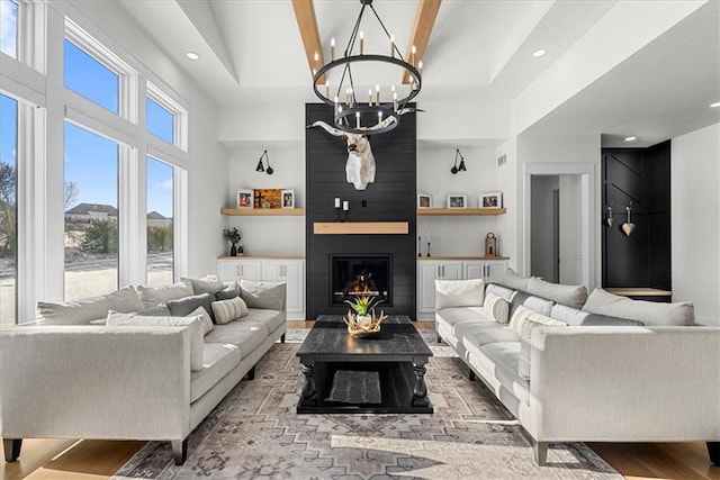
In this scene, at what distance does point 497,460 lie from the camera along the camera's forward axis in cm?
207

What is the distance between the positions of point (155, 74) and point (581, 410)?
15.3ft

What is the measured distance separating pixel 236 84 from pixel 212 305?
3.05 meters

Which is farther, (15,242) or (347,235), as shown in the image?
(347,235)

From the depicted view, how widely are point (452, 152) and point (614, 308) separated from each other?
4.23 metres

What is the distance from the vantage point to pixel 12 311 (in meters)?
2.51

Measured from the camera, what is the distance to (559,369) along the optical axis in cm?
198

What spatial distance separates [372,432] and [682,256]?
577 centimetres

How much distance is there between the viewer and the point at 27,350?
197 cm

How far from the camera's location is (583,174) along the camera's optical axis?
5371 mm

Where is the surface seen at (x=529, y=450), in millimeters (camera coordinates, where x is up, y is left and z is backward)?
(-1212, -976, -2168)

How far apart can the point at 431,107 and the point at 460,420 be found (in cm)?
446

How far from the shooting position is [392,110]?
313 centimetres

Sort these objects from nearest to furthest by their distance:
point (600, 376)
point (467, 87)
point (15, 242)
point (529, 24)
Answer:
point (600, 376) < point (15, 242) < point (529, 24) < point (467, 87)

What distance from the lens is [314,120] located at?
561 cm

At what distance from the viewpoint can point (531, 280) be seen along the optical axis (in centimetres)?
365

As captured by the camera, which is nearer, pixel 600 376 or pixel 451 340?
pixel 600 376

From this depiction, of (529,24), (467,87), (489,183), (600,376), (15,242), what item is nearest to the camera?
(600,376)

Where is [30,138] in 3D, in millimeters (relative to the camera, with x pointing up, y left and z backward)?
(697, 2265, -2590)

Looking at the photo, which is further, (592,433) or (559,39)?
(559,39)

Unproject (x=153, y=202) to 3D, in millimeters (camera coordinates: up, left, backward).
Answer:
(416, 2313, -4215)

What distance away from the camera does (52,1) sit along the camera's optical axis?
2.61 metres

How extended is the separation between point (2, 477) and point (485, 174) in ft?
20.4
